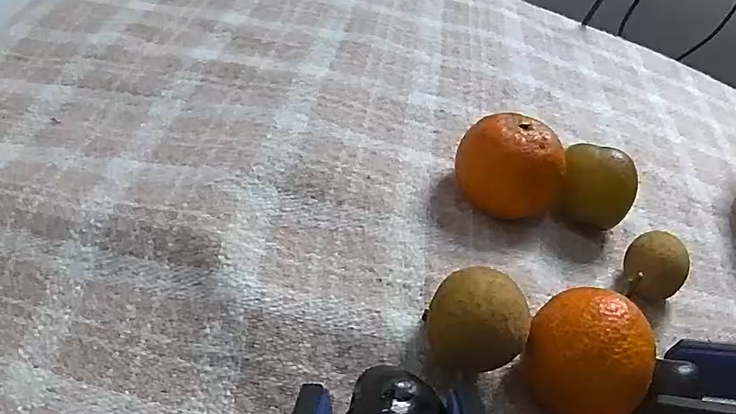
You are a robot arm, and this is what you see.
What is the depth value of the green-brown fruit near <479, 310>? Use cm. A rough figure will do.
13 centimetres, roughly.
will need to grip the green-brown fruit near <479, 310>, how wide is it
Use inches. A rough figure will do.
Somewhere near 1 inch.
